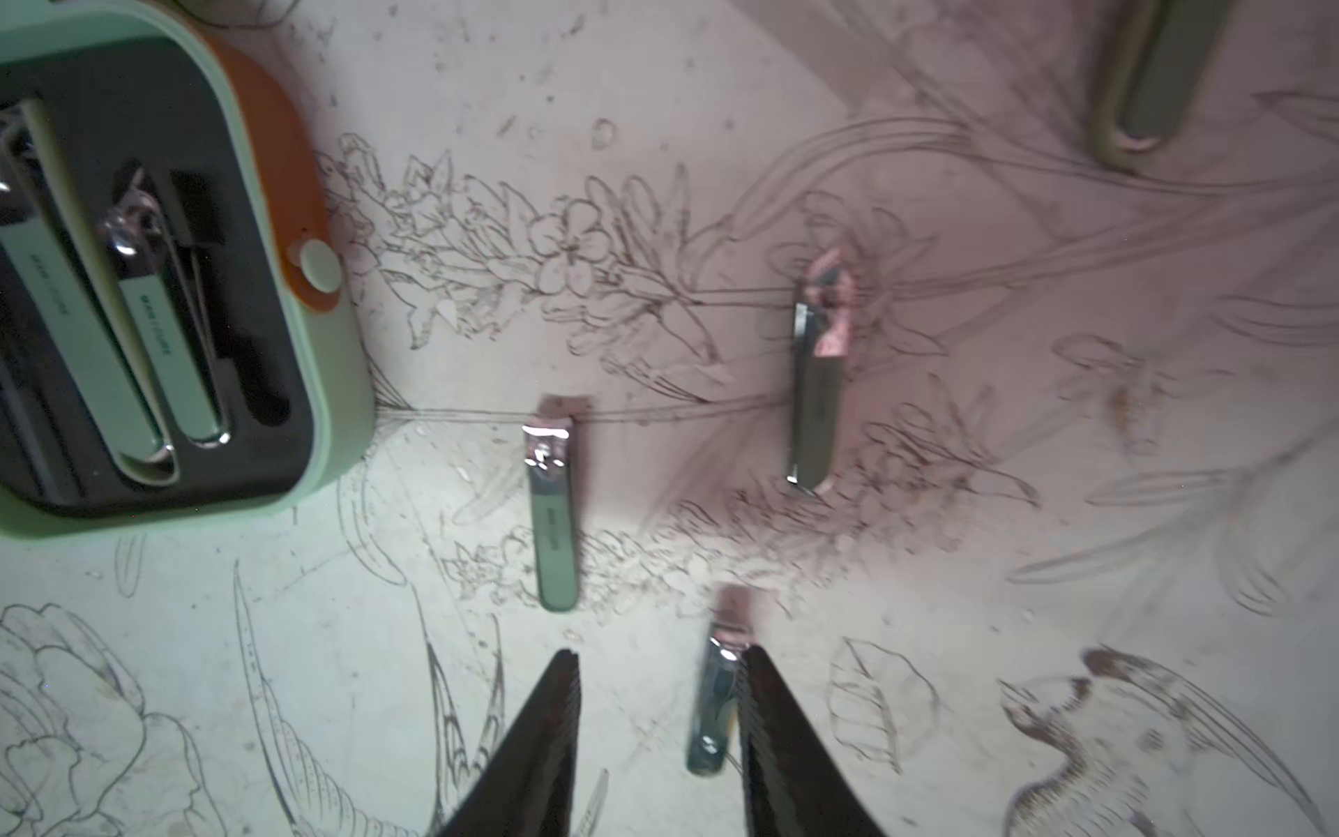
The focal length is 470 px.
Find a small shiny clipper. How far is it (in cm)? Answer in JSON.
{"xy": [551, 434], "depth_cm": 12.5}
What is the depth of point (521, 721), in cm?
7.5
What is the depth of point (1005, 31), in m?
0.109
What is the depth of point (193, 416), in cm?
11.6
